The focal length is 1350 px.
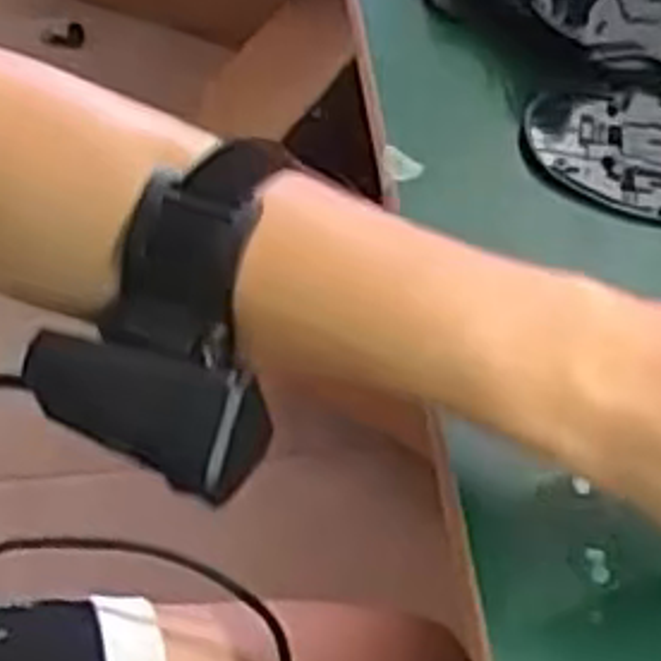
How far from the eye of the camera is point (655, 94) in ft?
1.788

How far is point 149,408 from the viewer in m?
0.398

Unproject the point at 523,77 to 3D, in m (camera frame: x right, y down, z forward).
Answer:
(0.079, -0.103, 0.548)

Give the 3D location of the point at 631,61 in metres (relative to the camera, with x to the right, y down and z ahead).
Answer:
(0.122, -0.109, 0.545)

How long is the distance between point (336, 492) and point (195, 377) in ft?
2.841

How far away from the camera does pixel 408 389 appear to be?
0.399m

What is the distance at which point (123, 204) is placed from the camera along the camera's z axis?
0.407 m

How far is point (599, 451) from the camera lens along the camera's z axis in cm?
37.8

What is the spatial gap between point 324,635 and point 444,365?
0.232 meters

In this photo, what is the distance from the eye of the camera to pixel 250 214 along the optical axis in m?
0.395

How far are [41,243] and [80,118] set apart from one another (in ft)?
0.131

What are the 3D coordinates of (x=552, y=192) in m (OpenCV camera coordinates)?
(0.086, -0.054, 0.525)

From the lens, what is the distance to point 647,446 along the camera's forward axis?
0.370 m

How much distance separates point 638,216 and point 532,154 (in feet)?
0.156

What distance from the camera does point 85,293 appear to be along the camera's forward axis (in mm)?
412

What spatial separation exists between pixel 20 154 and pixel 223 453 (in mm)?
113

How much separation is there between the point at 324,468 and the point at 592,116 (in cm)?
75.1

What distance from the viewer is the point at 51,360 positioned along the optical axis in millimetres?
413
